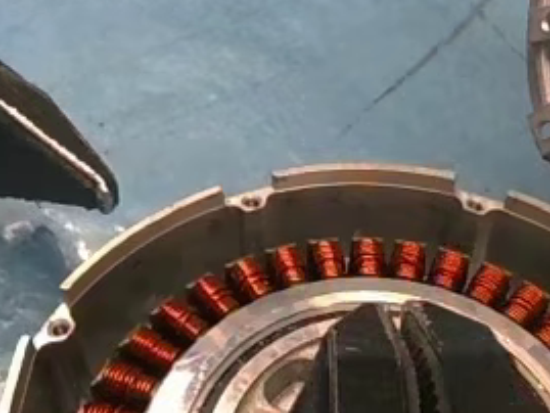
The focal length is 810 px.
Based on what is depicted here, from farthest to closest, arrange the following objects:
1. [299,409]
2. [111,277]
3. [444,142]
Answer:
[444,142]
[111,277]
[299,409]

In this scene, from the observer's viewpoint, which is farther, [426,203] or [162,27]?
[162,27]

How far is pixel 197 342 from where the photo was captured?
114 mm

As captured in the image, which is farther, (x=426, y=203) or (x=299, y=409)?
(x=426, y=203)

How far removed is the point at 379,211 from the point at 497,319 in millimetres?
26

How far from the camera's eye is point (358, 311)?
9.8 centimetres

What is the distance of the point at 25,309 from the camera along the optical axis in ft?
0.500

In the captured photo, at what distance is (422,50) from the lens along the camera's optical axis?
0.205 metres

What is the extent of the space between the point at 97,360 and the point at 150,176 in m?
0.065

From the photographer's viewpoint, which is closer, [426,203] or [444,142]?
[426,203]

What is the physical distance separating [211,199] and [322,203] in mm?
18

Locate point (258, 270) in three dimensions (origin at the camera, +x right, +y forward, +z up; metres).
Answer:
(-0.002, 0.123, -0.010)

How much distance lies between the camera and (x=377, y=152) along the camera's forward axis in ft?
0.589

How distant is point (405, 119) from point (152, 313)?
8.9 centimetres

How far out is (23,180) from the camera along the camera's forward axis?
0.459ft

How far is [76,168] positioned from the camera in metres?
0.134

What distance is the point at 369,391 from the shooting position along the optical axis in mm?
76

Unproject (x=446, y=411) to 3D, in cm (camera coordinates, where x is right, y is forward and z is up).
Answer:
(1.5, 7.1, -1.8)

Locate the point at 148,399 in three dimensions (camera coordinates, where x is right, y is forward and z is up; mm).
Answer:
(-17, 110, -27)

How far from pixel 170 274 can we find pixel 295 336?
0.075 ft

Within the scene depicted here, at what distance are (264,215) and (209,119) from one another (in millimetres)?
66

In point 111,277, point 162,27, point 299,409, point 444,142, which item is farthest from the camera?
point 162,27

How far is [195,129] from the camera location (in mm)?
186
